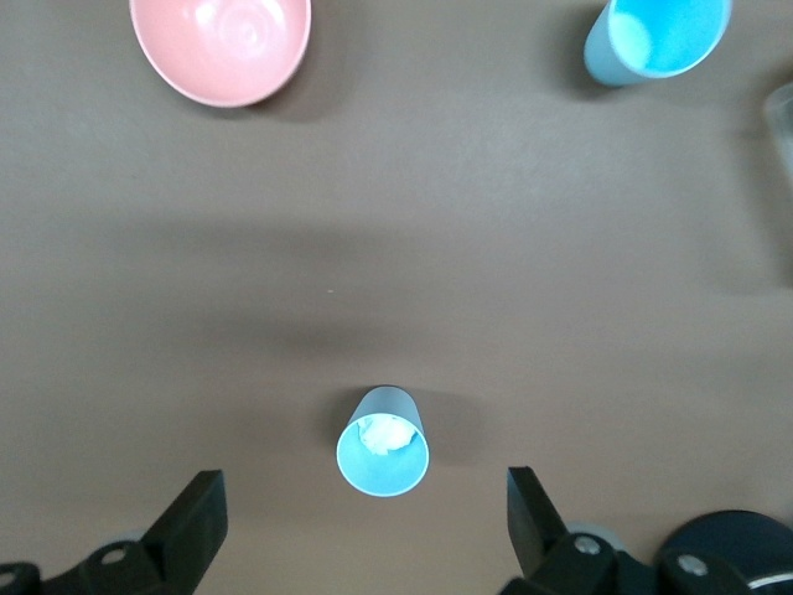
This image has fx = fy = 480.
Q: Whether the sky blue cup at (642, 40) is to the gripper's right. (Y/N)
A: Y
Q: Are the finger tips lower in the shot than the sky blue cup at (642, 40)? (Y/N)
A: Y.
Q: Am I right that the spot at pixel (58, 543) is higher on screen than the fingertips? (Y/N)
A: N.
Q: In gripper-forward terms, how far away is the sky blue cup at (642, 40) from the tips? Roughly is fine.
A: Looks like 25 cm.
